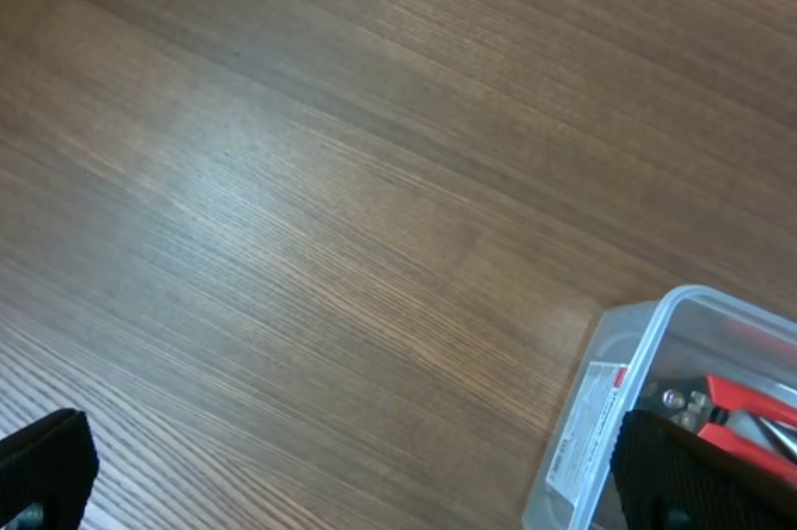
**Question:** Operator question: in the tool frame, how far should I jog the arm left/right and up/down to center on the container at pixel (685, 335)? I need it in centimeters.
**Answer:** right by 22.6 cm / down by 15.4 cm

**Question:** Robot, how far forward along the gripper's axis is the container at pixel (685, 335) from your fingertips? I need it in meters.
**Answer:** 0.242 m

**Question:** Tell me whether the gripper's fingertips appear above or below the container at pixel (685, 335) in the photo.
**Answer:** below

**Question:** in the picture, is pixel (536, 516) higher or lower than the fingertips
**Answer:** lower

